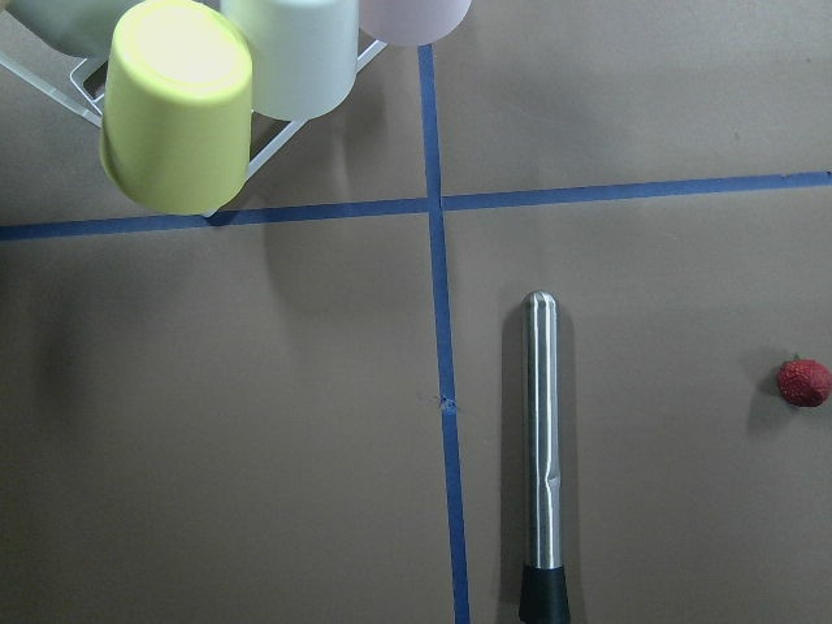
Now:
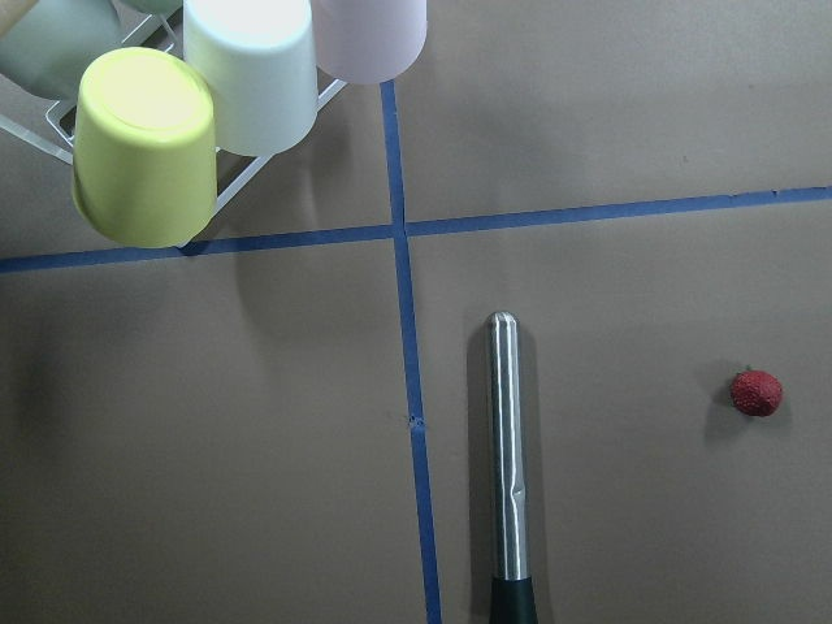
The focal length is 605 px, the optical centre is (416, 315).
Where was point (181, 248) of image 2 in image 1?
[208, 218]
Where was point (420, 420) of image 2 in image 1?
[452, 402]
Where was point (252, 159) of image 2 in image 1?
[286, 123]
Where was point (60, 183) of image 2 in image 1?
[85, 147]
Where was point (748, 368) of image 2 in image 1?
[796, 356]
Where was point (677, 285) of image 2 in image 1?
[724, 268]
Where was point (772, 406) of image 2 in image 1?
[822, 396]
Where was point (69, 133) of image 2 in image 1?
[94, 94]
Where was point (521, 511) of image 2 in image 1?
[556, 499]
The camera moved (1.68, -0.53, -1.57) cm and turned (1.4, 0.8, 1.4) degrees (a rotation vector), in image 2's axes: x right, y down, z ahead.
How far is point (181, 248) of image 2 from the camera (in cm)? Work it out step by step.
In image 1: (208, 218)
Lens distortion: small
Corrected for the turn = (208, 218) rotated by (-1.4, -0.8, -1.4) degrees = (197, 238)
Parallax in x = 197 - 181 = 16 px
Pixels from centre = 197 - 416 = -219 px
Depth = (focal length × move right - pixels from centre × move ahead) / parallax = (605 × 1.68 - (-219) × (-1.57)) / 16 = (1016.4 - 343.83) / 16 = 672.57 / 16 = 42.0 cm
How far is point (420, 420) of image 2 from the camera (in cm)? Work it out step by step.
In image 1: (452, 402)
Lens distortion: small
Corrected for the turn = (452, 402) rotated by (-1.4, -0.8, -1.4) degrees = (446, 416)
Parallax in x = 446 - 420 = 26 px
Pixels from centre = 446 - 416 = 30 px
Depth = (focal length × move right - pixels from centre × move ahead) / parallax = (605 × 1.68 - 30 × (-1.57)) / 26 = (1016.4 - (-47.1)) / 26 = 1063.5 / 26 = 40.9 cm
